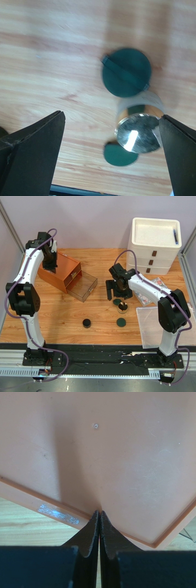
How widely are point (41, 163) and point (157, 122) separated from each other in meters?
0.111

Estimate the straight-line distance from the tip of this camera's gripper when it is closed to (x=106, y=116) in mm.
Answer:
81

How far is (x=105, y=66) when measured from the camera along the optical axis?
0.615 ft

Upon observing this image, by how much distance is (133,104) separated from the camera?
0.185 metres

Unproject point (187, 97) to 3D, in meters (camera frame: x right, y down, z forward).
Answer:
(0.105, 0.000, 0.196)

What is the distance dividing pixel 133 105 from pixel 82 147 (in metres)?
0.126

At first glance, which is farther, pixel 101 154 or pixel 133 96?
pixel 101 154

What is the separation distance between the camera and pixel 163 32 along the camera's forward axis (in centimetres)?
16.4

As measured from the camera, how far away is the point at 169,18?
15.7 cm

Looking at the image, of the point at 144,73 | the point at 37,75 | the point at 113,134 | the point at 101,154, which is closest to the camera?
the point at 144,73

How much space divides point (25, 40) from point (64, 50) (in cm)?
4.3

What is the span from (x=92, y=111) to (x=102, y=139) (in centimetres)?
5.0

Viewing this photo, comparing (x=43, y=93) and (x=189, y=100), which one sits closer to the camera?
(x=189, y=100)

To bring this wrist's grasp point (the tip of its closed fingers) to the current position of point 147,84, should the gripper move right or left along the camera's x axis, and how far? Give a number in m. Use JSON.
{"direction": "right", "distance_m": 0.041}

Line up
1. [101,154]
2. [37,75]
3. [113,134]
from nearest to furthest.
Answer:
1. [37,75]
2. [113,134]
3. [101,154]

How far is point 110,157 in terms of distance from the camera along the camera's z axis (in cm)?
26.2

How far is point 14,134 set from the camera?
0.333 ft

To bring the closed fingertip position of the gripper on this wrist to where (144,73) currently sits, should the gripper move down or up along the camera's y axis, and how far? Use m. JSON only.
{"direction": "up", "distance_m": 0.042}

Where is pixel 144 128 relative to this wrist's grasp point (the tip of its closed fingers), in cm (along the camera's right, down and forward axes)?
(3.6, 1.5, 2.5)

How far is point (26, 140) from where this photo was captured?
9.1 cm

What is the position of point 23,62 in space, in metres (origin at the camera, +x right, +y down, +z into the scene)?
(-0.085, -0.041, 0.207)

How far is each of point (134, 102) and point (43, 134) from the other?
0.107m

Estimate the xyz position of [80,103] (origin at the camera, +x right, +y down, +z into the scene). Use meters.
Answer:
(-0.021, 0.007, 0.225)

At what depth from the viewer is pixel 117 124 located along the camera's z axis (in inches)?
7.05

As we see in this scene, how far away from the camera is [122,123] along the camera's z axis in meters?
0.174

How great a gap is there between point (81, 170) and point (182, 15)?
26.9cm

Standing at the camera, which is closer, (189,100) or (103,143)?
(189,100)
